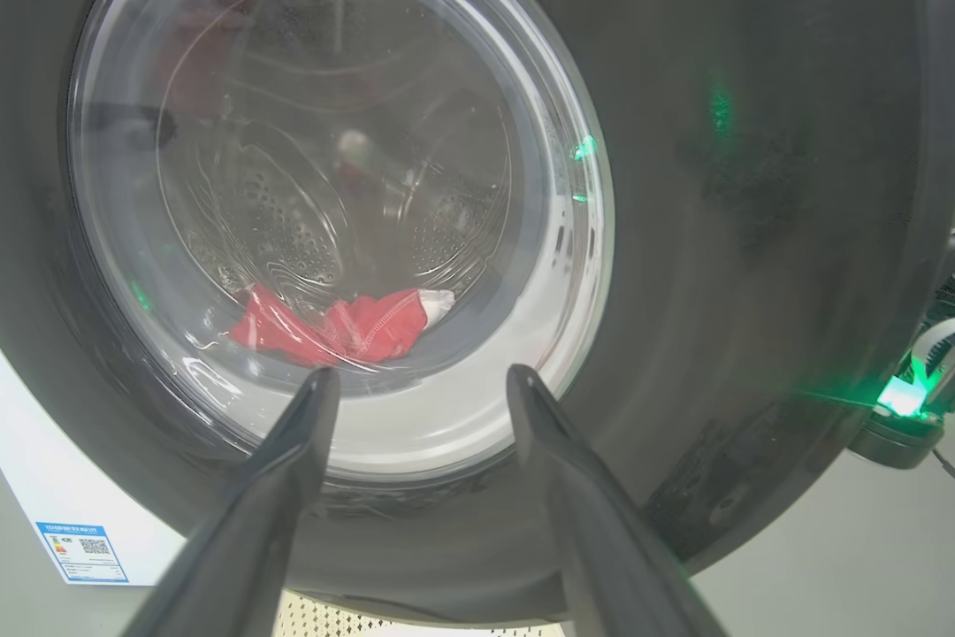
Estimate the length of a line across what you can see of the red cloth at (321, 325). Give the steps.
True span ≈ 16.6 cm
Edges: (238, 323), (424, 329)
Span in the image = √((424 - 238)² + (329 - 323)²) = 186 px
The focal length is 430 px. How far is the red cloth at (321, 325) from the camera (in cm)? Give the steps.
Distance = focal length · true span / span in the image = 430 · 16.6 / 186 = 38.4 cm
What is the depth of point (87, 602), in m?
0.49
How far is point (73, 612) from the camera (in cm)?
48.0
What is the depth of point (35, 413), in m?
0.35
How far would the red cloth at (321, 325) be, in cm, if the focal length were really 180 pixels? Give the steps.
Distance = focal length · true span / span in the image = 180 · 16.6 / 186 = 16.1 cm
